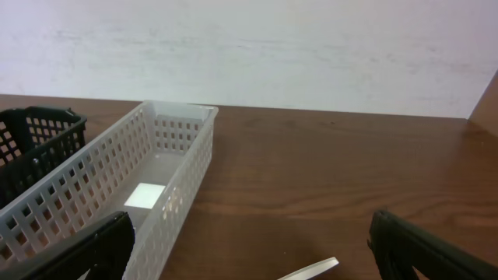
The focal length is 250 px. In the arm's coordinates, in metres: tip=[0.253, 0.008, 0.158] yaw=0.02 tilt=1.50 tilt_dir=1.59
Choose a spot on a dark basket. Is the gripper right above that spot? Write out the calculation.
Dark basket: pixel (45, 124)
Going straight down, the gripper lands: below the picture
Gap right in the picture ≈ -0.302 m
Gap up in the picture ≈ 0.272 m
Picture right, in the arm's axes = (cos(yaw), sin(yaw)) = (cos(0.02), sin(0.02)) = (1.000, 0.020)
Picture up, in the arm's axes = (-sin(yaw), cos(yaw)) = (-0.020, 1.000)
Move = gap right × picture right + gap up × picture up = -0.302 × (1.000, 0.020) + 0.272 × (-0.020, 1.000) = (-0.307, 0.266) m
New position = tip + move = (0.253, 0.008) + (-0.307, 0.266) = (-0.054, 0.274) m
Length of the move = √((-0.307)² + 0.266²) = 0.406 m
Lined up (within 0.02 m)? 0.406 ≥ 0.02, so no
